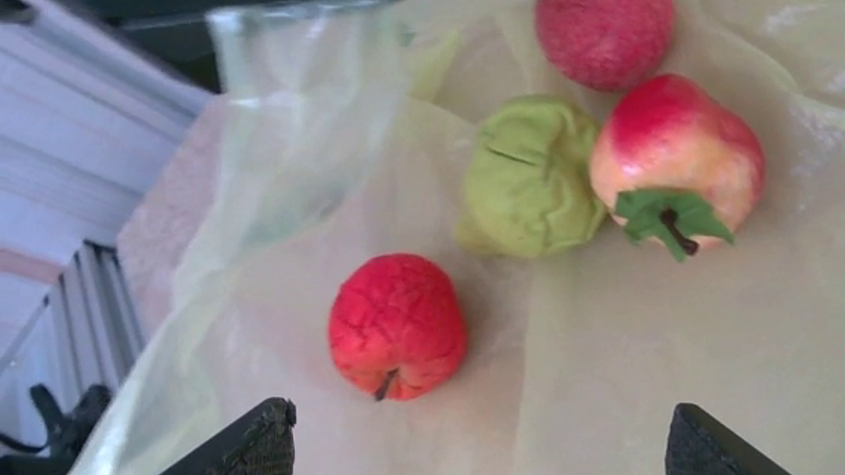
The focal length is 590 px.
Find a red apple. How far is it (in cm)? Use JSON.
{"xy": [397, 323], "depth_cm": 25.1}
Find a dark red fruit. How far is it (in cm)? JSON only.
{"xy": [605, 20], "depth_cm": 25.2}
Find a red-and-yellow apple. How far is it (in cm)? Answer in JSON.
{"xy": [677, 154], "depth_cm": 19.7}
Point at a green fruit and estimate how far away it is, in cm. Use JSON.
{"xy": [531, 176], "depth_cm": 22.8}
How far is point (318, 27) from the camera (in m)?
0.14
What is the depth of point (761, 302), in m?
0.21
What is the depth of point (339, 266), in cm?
36.2
